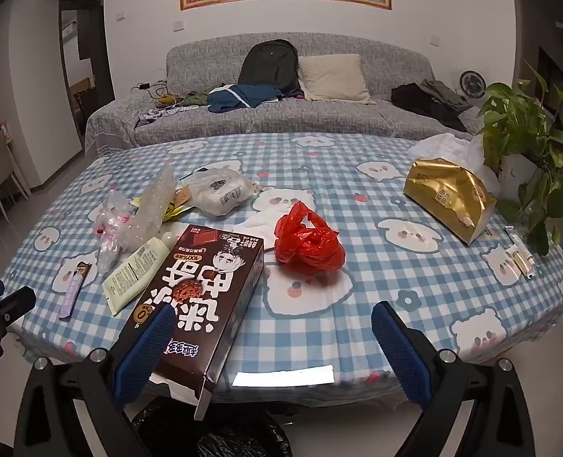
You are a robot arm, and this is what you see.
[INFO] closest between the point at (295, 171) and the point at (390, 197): The point at (390, 197)
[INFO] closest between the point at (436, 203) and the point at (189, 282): The point at (189, 282)
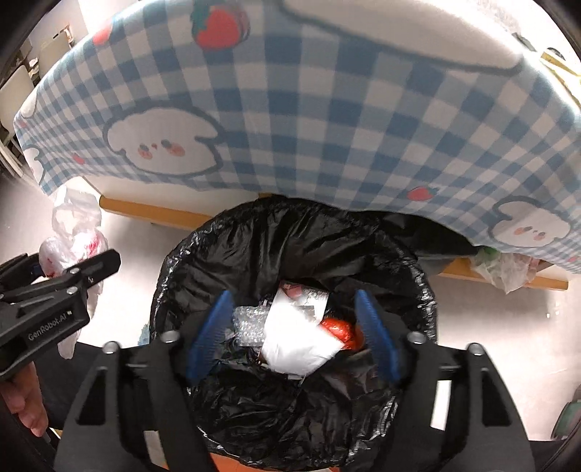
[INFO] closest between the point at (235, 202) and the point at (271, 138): The point at (271, 138)
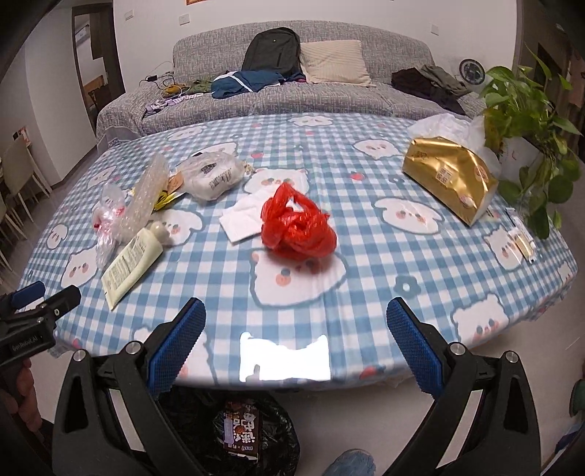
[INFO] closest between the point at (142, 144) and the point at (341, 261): The point at (341, 261)
